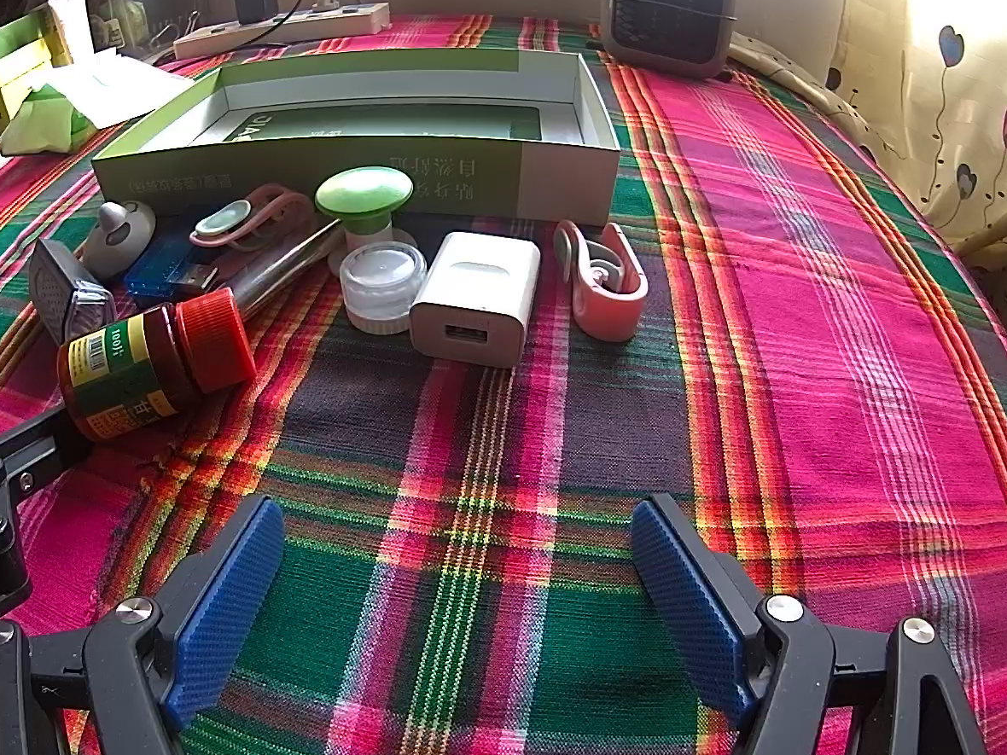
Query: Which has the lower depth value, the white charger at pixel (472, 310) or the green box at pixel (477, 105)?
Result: the white charger
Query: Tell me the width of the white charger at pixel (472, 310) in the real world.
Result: 3.2cm
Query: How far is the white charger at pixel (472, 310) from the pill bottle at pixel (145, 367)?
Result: 9.1cm
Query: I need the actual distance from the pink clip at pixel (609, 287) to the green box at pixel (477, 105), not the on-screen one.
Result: 18.9cm
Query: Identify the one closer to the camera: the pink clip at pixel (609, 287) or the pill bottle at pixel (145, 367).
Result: the pill bottle
